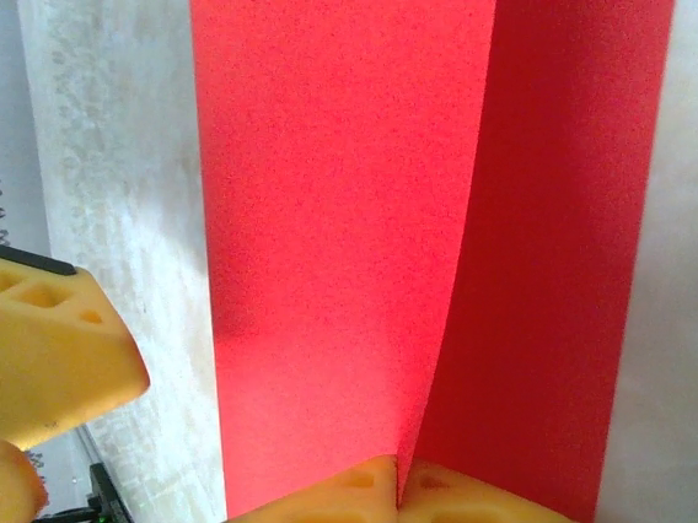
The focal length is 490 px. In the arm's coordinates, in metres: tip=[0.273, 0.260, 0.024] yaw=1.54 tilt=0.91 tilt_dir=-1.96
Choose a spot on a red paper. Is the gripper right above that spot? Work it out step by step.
Red paper: at (332, 221)
Going straight down, the gripper lands at: (444, 460)
Offset right in the picture ≈ -0.039 m
Offset up in the picture ≈ 0.050 m
Picture right, in the arm's axes = (cos(yaw), sin(yaw)) = (cos(1.54), sin(1.54)) = (0.031, 1.000)
Picture up, in the arm's axes = (-sin(yaw), cos(yaw)) = (-1.000, 0.031)
Move = offset right × picture right + offset up × picture up = -0.039 × (0.031, 1.000) + 0.050 × (-1.000, 0.031) = (-0.051, -0.037) m
Target = tip + move = (0.273, 0.260) + (-0.051, -0.037) = (0.222, 0.223) m
Distance to move = √((-0.051)² + (-0.037)²) = 0.063 m
Lined up (within 0.02 m)? 0.063 ≥ 0.02, so no
